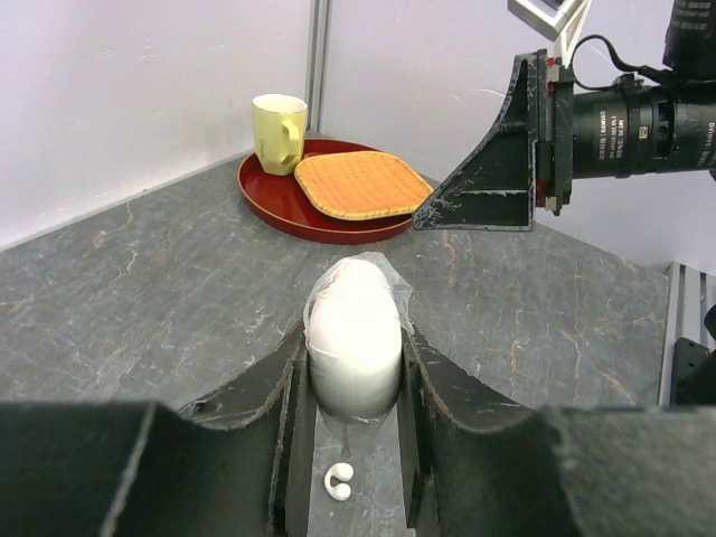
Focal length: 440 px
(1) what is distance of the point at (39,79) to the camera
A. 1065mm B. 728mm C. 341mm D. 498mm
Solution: D
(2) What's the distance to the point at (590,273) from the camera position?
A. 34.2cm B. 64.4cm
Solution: B
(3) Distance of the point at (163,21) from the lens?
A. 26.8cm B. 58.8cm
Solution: B
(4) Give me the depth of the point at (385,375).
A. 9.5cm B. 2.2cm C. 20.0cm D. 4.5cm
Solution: A
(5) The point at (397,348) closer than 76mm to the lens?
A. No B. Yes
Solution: A
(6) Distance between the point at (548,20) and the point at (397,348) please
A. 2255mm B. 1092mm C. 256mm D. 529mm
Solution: C
